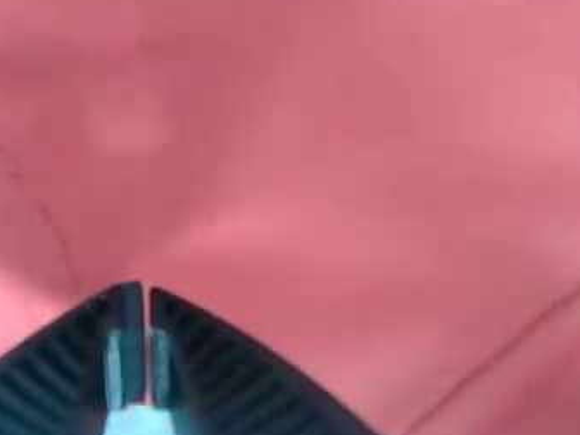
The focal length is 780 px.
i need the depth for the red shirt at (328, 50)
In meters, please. 0.128 meters.
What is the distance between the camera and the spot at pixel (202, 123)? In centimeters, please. 13.1 centimeters.
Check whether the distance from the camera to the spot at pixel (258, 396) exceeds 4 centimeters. Yep.
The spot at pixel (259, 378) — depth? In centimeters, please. 10.7 centimeters.
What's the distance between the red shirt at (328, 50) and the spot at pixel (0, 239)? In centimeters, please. 6.4 centimeters.
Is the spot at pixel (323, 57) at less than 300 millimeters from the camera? Yep.
